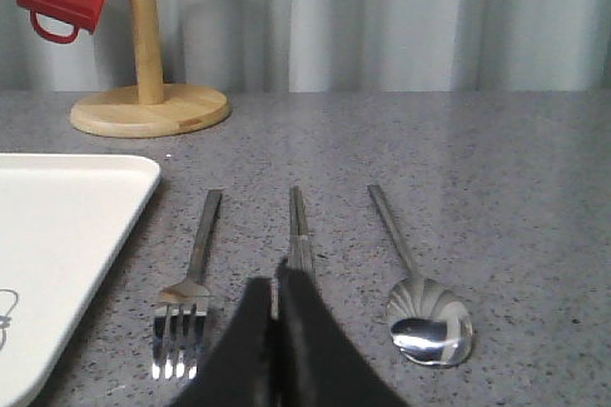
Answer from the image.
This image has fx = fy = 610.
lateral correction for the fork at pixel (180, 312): left
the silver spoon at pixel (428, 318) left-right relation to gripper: right
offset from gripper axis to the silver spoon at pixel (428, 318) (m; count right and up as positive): (0.067, -0.095)
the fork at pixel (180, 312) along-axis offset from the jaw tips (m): 0.127
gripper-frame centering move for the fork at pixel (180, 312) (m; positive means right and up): (-0.041, -0.088)
